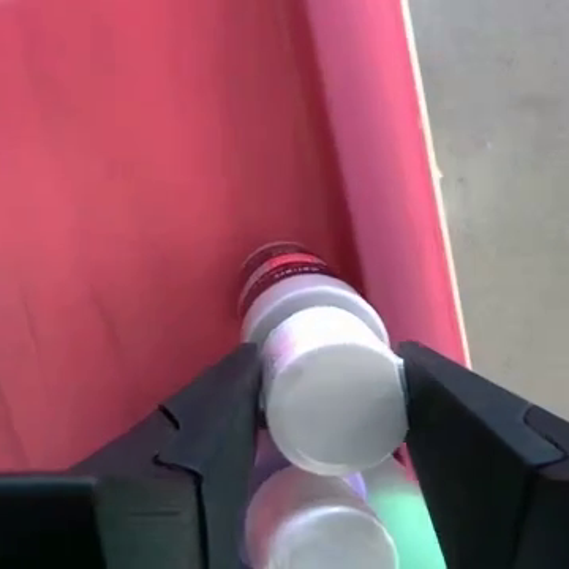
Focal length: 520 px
<question>How far away from the viewer does the small white-capped bottle at [332, 388] sit?
(A) 0.04 m
(B) 0.01 m
(C) 0.09 m
(D) 0.02 m</question>
<answer>(C)</answer>
